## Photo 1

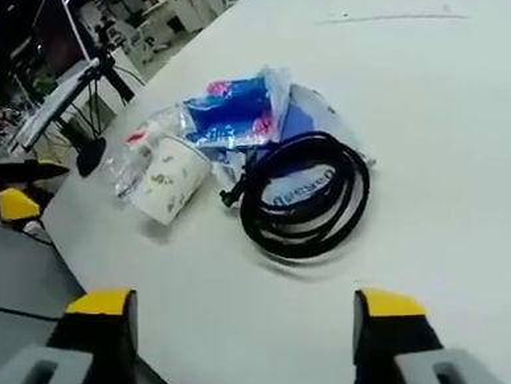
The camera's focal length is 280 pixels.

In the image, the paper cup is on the left.
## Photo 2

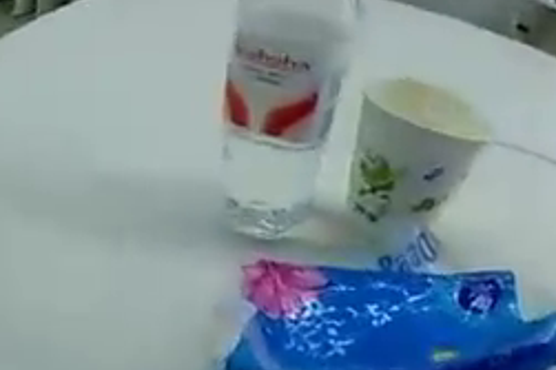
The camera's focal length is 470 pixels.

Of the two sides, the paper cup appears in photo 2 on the right.
